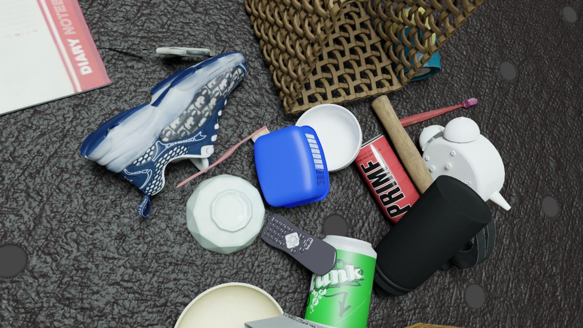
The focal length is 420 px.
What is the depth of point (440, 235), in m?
0.564
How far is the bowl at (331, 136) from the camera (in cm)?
65.1
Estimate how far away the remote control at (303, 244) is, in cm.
59.7
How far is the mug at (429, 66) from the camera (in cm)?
71.5
